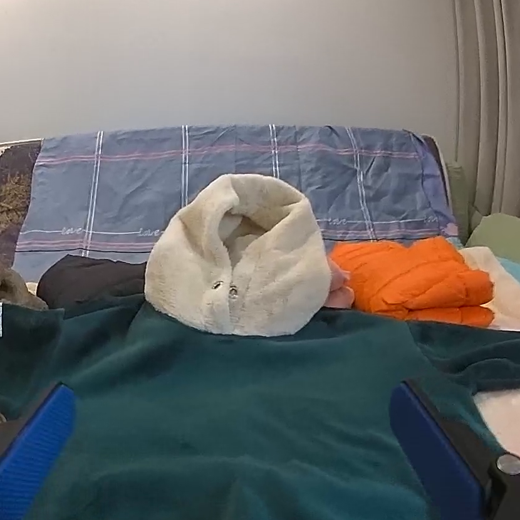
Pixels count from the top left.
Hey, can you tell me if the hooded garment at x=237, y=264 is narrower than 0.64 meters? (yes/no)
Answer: Yes.
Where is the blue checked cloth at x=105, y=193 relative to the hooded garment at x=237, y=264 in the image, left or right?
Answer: Left.
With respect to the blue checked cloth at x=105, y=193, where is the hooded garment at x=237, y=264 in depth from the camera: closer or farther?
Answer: Closer.
